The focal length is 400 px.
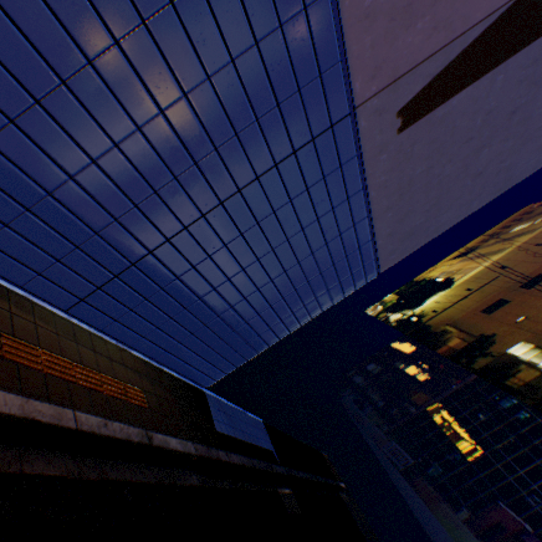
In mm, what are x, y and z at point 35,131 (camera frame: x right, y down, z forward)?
(-2086, -1233, 3370)

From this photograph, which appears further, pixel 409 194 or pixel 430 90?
pixel 409 194

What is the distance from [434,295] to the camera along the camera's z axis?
1718 inches

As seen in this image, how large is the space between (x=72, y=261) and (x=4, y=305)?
867mm

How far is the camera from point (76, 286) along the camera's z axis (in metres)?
4.79

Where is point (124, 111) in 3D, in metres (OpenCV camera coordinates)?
(-1.38, -1.49, 3.66)

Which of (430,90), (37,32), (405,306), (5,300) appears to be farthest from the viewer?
(405,306)

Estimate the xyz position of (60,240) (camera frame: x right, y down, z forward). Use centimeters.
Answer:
(-235, -34, 424)

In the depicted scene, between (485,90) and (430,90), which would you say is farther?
(485,90)

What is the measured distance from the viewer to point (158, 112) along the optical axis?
3.84m

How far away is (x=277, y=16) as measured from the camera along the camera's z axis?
382 centimetres

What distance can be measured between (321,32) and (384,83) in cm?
128

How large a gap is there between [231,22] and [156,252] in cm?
272

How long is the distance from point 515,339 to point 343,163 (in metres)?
28.7

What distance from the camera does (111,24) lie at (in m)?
3.15

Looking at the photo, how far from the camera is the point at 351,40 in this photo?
443 cm

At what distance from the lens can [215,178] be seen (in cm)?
474

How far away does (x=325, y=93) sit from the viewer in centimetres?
471

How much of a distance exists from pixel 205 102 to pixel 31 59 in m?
1.57

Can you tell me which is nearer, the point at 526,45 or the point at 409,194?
the point at 526,45

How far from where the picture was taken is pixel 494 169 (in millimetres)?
7944

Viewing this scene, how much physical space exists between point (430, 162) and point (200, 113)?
4222 mm

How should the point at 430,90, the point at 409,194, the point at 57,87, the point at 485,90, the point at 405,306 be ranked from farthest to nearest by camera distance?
the point at 405,306 → the point at 409,194 → the point at 485,90 → the point at 430,90 → the point at 57,87
